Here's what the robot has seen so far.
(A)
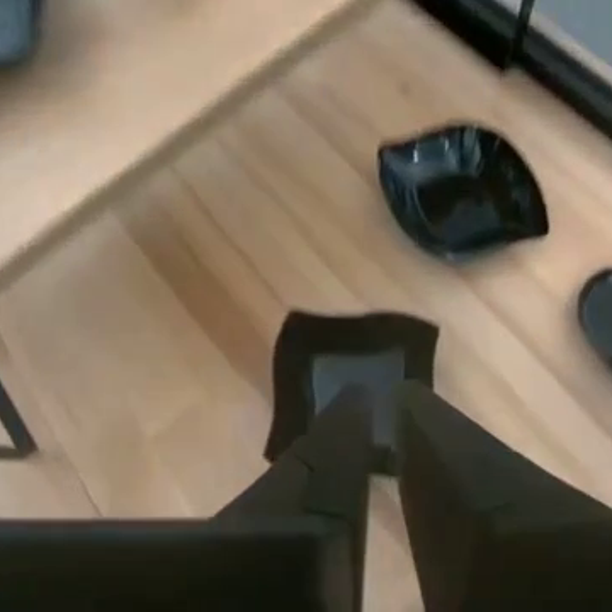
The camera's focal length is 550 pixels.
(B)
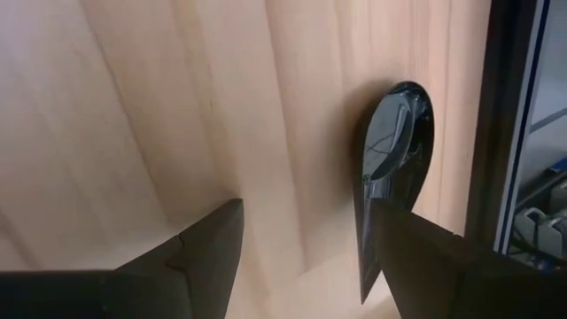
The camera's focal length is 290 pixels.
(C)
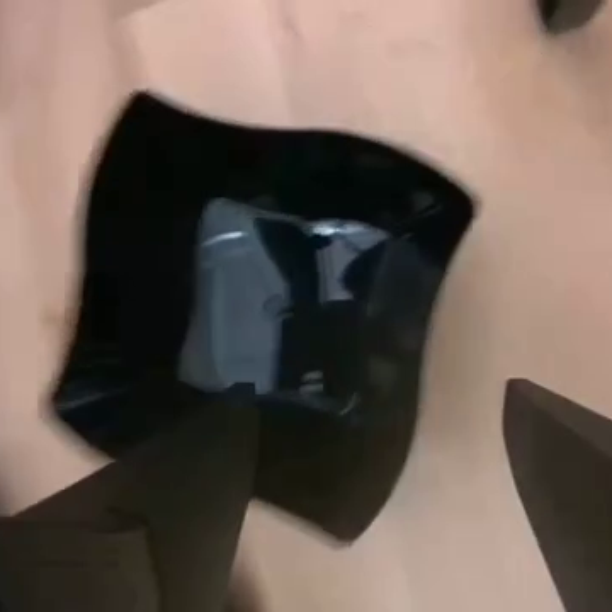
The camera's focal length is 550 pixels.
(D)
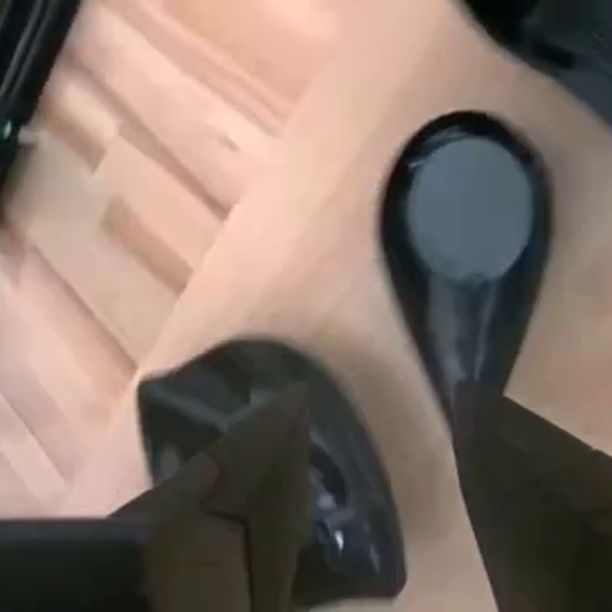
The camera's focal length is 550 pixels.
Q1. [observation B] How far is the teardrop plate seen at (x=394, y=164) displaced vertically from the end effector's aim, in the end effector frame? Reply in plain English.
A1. Move 0.009 m up.

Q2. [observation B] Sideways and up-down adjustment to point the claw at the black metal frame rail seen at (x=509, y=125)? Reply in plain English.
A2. Adjust 0.121 m right and 0.018 m up.

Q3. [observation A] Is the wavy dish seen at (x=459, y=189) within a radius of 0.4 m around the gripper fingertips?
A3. yep

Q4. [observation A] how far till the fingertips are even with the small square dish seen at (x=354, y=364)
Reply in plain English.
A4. Approx. 0.190 m.

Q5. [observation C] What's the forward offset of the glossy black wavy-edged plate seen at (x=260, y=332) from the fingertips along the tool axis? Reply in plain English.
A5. 0.009 m more.

